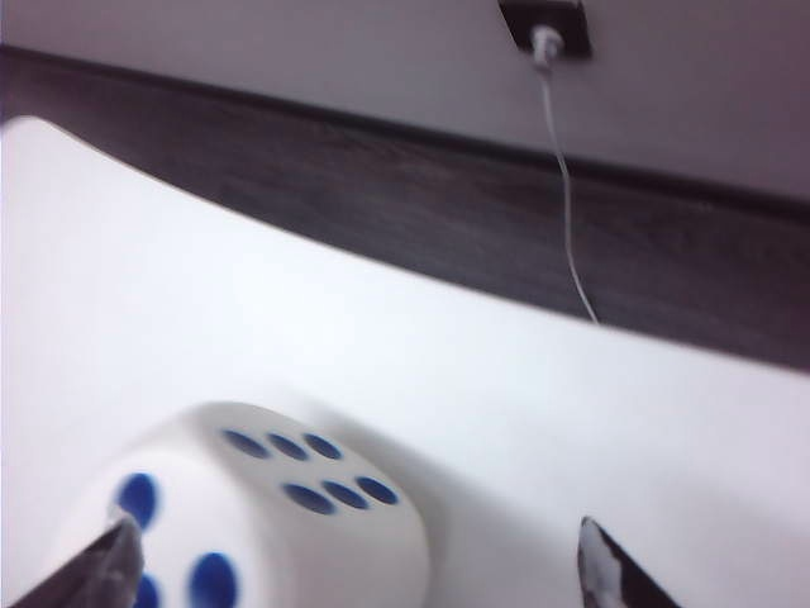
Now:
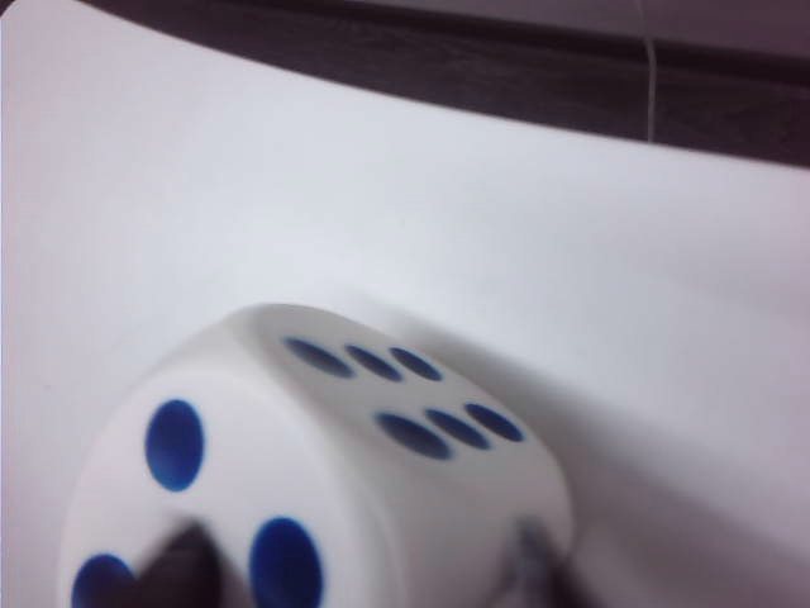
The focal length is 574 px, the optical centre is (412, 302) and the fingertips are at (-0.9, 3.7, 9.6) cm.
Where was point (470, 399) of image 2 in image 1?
[361, 473]
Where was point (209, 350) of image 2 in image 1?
[164, 438]
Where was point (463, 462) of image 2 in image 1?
[346, 518]
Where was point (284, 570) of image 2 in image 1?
[211, 586]
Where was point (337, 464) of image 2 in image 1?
[252, 518]
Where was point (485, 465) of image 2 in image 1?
[362, 520]
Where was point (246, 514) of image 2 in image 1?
[186, 550]
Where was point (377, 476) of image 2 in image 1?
[284, 525]
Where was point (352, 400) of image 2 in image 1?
[266, 475]
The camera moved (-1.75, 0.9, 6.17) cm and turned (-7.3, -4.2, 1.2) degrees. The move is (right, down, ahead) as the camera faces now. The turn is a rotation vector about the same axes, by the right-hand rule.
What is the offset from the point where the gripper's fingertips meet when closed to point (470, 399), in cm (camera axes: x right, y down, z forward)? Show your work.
In image 1: (361, 473)
Lens distortion: small
Corrected for the turn = (361, 473) rotated by (7.3, 4.2, -1.2) degrees = (407, 396)
Shift in x = 407 - 470 = -63 px
Pixels from centre = 407 - 412 = -5 px
Depth = (focal length * move right - pixels from centre * move ahead) / shift = (574 * (-1.75) - (-5) * 6.17) / (-63) = (-1004.5 - (-30.85)) / (-63) = -973.65 / (-63) = 15.5 cm
Right of the camera = (x - centre x) * depth / focal length = (470 - 412) * 15.5 / 574 = 1.6 cm
Down from the camera = (y - centre y) * depth / focal length = (399 - 302) * 15.5 / 574 = 2.6 cm
From the fingertips = (right, down, depth) - fingertips = (1.6, 2.6, 15.5) - (-0.9, 3.7, 9.6) = (2.5, -1.1, 5.9) cm
Between the fingers? no
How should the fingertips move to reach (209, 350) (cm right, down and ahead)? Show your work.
In image 1: (164, 438)
Lens distortion: small, but there's too little parallax to triangulate reliably
Estimated depth ≈ 10.7 cm
Right of the camera = (x - centre x) * depth / focal length = (209 - 412) * 10.7 / 574 = -3.8 cm
Down from the camera = (y - centre y) * depth / focal length = (350 - 302) * 10.7 / 574 = 0.9 cm
From the fingertips = (right, down, depth) - fingertips = (-3.8, 0.9, 10.7) - (-0.9, 3.7, 9.6) = (-2.9, -2.8, 1.1) cm
Between the fingers? no
